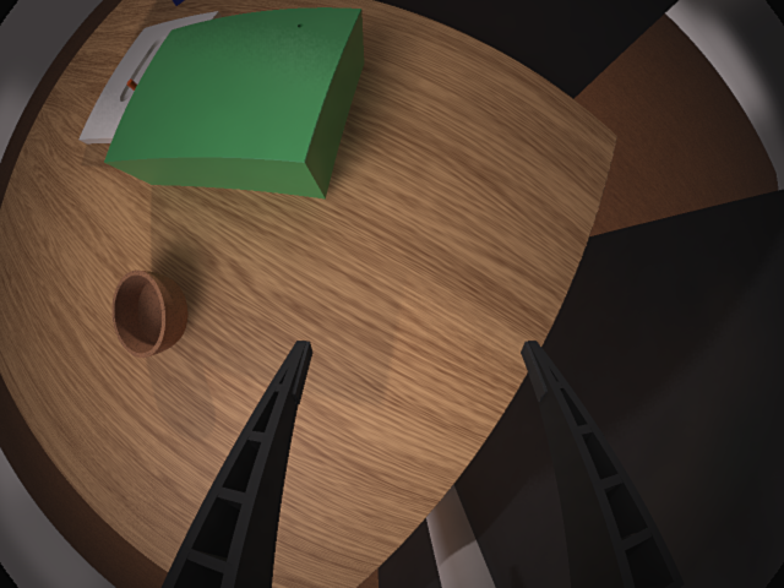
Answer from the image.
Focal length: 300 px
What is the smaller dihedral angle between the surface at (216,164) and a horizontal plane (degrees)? 90°
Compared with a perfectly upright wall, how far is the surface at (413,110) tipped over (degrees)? 90°
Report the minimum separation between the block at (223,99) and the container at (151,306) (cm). 8 centimetres
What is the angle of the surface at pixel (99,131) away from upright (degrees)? 88°
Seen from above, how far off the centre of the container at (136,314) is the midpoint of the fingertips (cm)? 22 centimetres
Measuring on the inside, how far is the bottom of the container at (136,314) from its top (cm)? 3 centimetres
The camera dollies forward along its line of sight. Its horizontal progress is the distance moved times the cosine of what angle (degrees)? 87°
